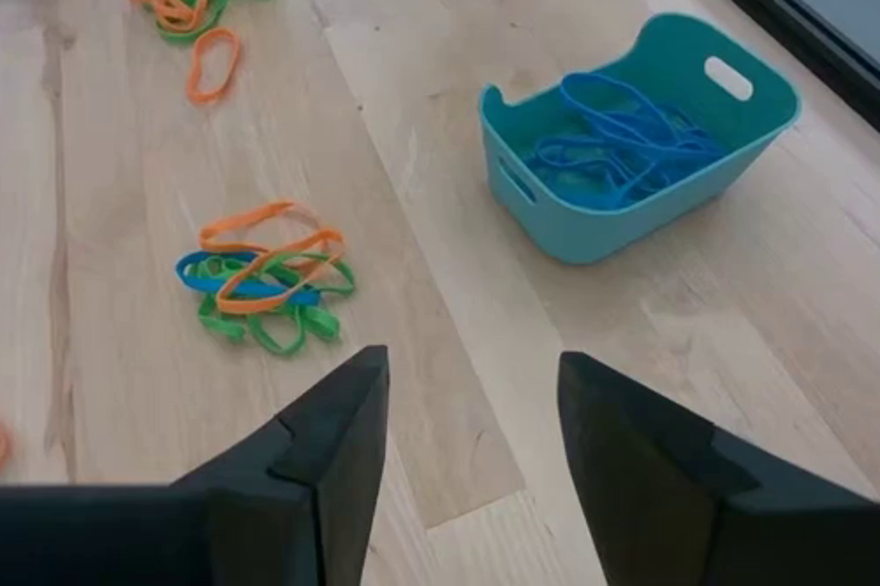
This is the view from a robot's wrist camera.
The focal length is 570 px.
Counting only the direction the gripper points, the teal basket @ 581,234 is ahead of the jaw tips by 17 centimetres.
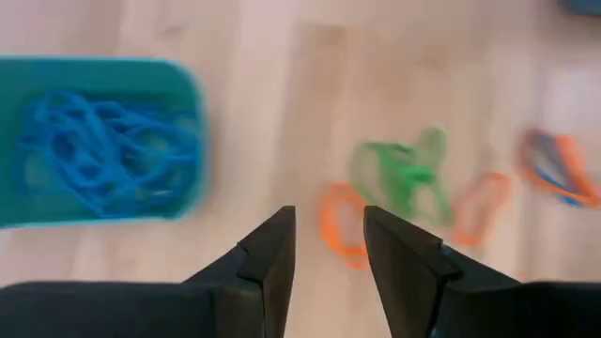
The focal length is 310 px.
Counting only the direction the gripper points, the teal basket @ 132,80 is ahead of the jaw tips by 12 centimetres.
